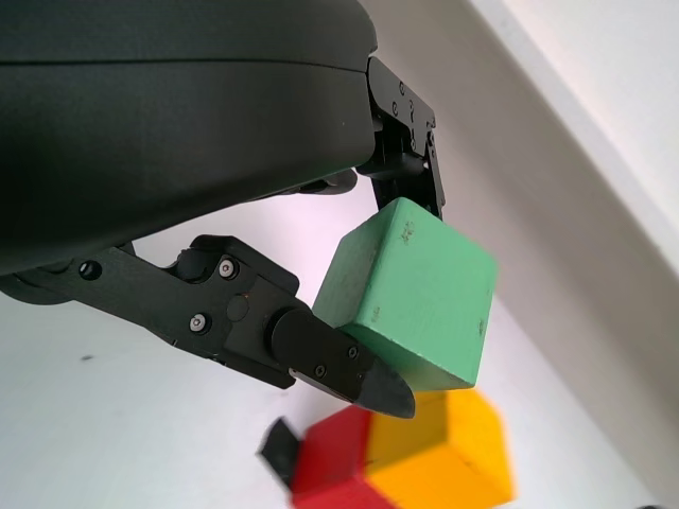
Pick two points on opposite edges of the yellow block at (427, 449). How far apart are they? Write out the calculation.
Actual size ~ 6.1 cm
Opposite edges: (367, 449), (505, 449)
Size in pixels = 505 - 367 = 138 px
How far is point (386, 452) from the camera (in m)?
0.180
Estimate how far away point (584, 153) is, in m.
0.537
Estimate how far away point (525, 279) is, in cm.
63.8
